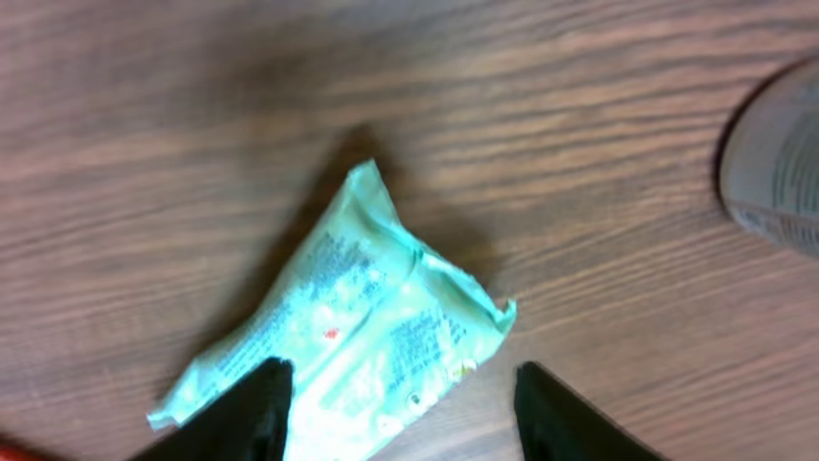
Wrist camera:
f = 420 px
Q1. how far sideways is the packet at (381, 320) from the tool tip
No need to be exact.
A1. 8 millimeters left

Q2. Tell me how far into the scene the packet at (381, 320) sits, measured from the camera.
A) 81 millimeters
B) 133 millimeters
C) 50 millimeters
A2. B

